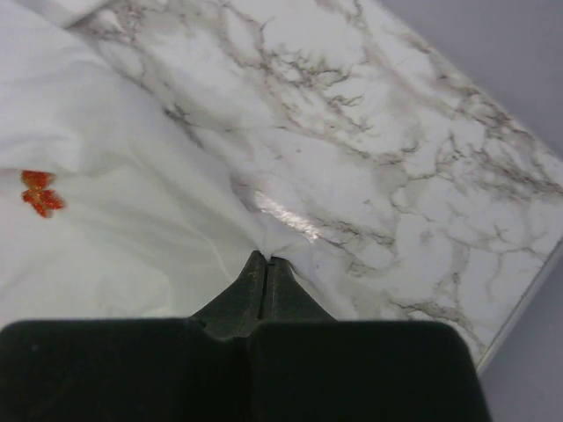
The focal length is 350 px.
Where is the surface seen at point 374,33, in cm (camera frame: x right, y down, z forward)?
(9.1, -18.0, 34.5)

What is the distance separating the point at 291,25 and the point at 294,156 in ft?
0.412

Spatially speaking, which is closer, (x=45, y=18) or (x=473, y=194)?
(x=45, y=18)

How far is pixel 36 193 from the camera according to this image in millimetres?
297

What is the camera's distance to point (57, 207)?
0.298m

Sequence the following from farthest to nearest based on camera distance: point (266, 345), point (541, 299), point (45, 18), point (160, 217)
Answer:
point (541, 299) → point (45, 18) → point (160, 217) → point (266, 345)

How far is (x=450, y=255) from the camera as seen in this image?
38.0 centimetres

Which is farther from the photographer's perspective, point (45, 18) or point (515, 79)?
point (515, 79)

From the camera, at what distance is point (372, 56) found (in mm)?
347

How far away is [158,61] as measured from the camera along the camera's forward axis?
319mm

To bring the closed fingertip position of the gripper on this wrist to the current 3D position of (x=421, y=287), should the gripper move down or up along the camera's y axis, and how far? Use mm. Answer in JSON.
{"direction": "down", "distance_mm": 63}

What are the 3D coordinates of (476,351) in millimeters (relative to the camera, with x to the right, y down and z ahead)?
(223, 161, 397)

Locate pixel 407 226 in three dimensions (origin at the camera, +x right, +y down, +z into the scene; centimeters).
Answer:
(13.3, 1.4, 36.9)

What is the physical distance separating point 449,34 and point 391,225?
7.75 inches

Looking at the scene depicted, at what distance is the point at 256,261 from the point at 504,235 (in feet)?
1.202

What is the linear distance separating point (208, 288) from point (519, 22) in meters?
0.375

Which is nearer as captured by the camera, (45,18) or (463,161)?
(45,18)

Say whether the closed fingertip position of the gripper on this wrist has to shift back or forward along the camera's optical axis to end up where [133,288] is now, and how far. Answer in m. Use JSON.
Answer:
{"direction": "forward", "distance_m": 0.161}

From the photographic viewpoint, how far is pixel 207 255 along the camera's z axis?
0.920ft

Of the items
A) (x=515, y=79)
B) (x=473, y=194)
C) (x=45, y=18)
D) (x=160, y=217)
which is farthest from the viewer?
(x=473, y=194)

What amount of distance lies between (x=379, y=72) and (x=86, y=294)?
35.4 cm

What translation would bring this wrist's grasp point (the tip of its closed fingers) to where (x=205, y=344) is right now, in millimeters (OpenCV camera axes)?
(-4, -3, -107)

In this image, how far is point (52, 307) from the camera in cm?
31.3

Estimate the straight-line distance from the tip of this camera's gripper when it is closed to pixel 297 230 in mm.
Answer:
205

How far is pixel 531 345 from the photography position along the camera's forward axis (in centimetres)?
40.1

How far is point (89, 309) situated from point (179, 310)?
8.5cm

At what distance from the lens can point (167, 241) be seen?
0.940 feet
